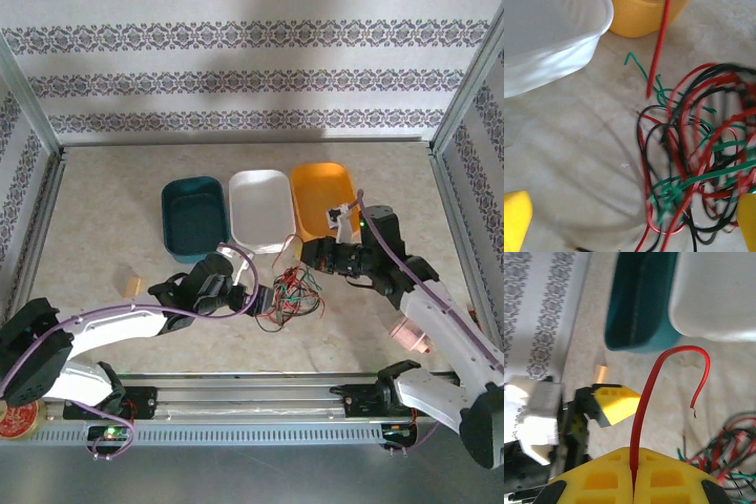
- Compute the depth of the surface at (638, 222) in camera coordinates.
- around 7.4 inches
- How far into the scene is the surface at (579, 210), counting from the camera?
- around 7.0 inches
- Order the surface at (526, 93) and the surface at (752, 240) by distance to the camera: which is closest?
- the surface at (752, 240)
